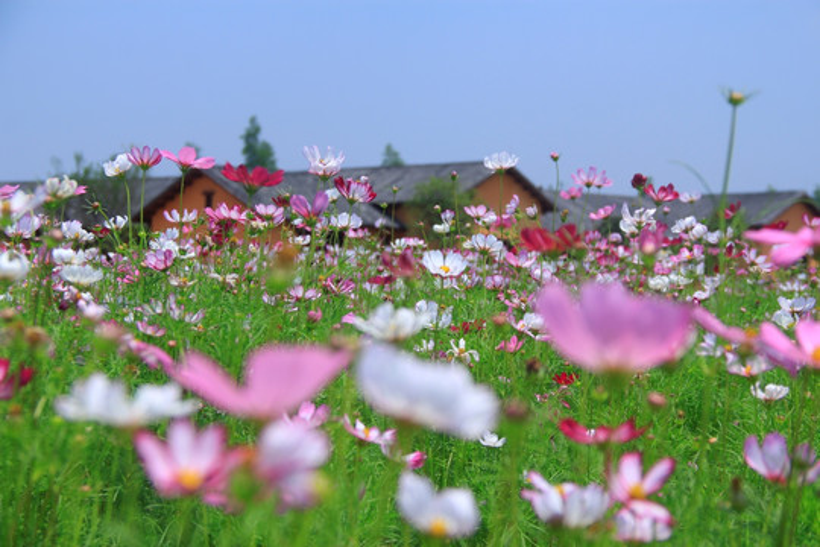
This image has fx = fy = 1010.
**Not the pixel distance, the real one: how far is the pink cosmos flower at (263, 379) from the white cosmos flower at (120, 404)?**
6.8 centimeters

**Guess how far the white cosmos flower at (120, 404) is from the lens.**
46.0 centimeters

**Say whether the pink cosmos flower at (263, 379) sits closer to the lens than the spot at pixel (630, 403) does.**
yep

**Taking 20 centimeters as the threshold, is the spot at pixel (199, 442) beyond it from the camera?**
yep

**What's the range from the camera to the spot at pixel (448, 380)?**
45.7 centimeters

